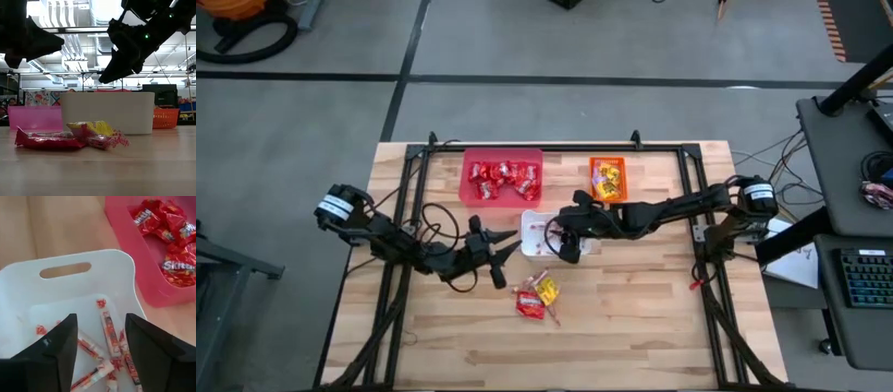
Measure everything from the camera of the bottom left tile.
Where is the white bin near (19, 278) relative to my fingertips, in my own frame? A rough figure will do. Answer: 3 inches to the left; 0 inches up; 3 inches forward
